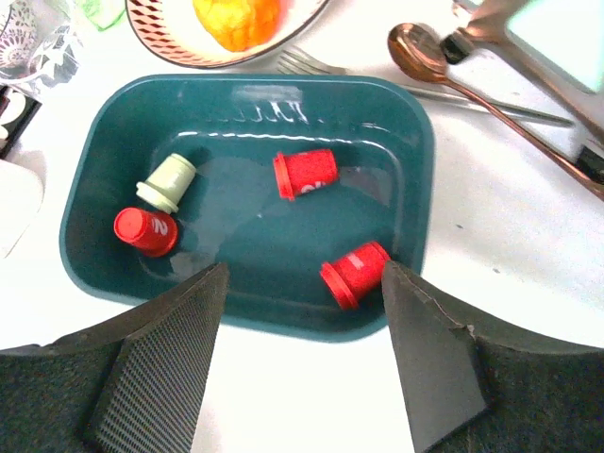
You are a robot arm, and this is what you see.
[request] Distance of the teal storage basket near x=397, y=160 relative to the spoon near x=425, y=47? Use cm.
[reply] About 8.9 cm.
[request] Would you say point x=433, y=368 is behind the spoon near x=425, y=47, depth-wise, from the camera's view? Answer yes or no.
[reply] No.
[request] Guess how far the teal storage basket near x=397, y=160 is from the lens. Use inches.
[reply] About 10.8 in.
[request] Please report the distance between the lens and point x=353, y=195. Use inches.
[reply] About 11.0 in.
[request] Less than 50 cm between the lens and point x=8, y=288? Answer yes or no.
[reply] Yes.
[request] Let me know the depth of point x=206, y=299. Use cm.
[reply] About 12.5 cm.
